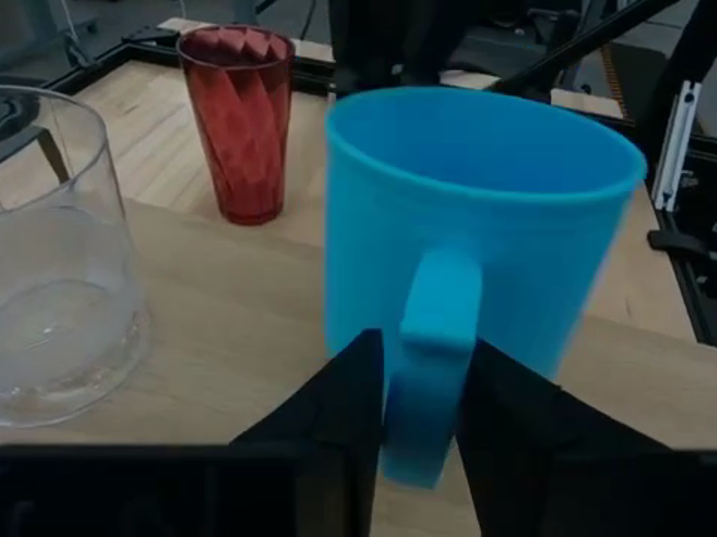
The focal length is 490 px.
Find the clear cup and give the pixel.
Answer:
(15,269)

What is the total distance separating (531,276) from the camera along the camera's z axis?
11.5 cm

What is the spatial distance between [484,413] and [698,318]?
0.47 m

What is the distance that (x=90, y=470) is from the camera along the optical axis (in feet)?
0.11

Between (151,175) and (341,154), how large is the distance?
46.8 cm

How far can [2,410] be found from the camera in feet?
0.55

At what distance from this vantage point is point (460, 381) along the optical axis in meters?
0.09

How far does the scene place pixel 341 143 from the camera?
0.12m

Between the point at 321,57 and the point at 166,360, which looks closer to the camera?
the point at 166,360

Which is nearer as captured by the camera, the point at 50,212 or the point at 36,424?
the point at 50,212

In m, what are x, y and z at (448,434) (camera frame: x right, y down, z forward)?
(0.018, 0.032, 0.093)

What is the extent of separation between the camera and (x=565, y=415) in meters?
0.07

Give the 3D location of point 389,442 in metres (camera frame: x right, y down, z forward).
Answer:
(0.006, 0.034, 0.095)

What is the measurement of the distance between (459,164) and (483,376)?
0.364 feet

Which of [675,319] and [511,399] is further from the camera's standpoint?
[675,319]

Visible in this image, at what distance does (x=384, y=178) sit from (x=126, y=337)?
0.13 metres

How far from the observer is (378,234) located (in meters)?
0.12

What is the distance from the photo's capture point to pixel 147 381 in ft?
0.59
